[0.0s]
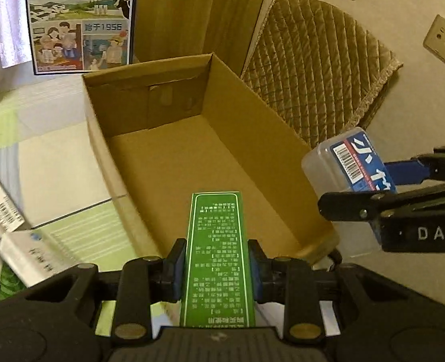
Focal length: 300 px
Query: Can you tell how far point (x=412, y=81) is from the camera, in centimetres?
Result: Approximately 58.7 centimeters.
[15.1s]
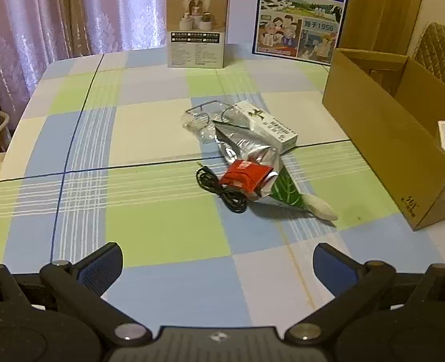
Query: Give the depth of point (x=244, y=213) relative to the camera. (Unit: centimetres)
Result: Approximately 39.0 centimeters.
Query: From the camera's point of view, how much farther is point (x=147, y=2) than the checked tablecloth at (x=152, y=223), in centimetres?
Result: Approximately 93.9 centimeters.
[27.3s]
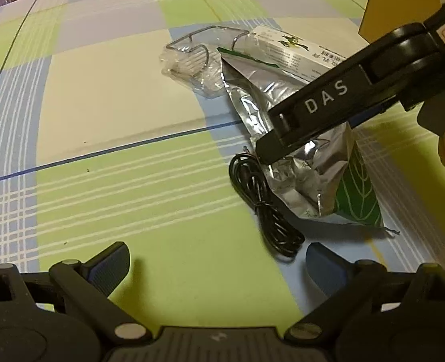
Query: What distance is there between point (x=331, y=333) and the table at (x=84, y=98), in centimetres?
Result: Approximately 27.2 centimeters.
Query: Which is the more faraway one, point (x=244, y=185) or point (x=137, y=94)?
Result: Point (x=137, y=94).
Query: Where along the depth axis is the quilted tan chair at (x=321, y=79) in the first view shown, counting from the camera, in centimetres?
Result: Approximately 72.5 centimeters.
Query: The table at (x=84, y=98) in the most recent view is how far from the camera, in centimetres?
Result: Approximately 25.3 centimeters.
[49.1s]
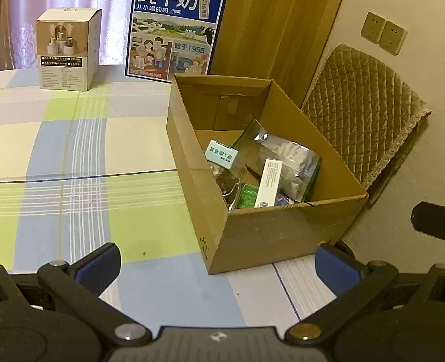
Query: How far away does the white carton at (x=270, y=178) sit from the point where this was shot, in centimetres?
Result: Approximately 41.9 centimeters.
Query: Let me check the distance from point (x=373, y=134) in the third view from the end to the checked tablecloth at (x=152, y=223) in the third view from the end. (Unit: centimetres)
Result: Approximately 36.7 centimeters.
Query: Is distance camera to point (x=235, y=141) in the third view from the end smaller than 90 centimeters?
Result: Yes.
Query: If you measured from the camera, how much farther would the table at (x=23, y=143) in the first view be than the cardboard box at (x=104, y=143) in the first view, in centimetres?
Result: Approximately 13.5 centimeters.
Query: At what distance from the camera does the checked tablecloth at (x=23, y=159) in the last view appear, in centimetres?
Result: Approximately 46.5 centimeters.
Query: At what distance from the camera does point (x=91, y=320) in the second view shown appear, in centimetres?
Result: Approximately 6.4 centimeters.
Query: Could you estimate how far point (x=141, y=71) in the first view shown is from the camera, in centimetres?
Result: Approximately 40.2 centimeters.
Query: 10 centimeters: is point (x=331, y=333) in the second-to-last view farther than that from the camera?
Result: No.
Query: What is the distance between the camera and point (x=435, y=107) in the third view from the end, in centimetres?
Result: Approximately 49.7 centimeters.
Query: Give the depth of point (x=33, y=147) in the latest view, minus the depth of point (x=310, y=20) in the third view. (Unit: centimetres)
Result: 11.4 centimeters.
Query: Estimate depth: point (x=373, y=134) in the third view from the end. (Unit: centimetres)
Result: Approximately 44.2 centimeters.
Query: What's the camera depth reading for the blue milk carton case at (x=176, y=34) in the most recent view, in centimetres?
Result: Approximately 66.7 centimeters.
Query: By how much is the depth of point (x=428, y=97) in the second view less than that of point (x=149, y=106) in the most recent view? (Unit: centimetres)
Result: 15.1 centimeters.
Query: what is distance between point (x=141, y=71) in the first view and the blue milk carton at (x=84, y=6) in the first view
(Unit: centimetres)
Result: Approximately 23.0 centimeters.
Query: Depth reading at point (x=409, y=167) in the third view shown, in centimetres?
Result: Approximately 23.7 centimeters.
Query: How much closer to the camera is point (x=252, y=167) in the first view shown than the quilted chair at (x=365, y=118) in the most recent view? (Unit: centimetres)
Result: 34.2 centimeters.
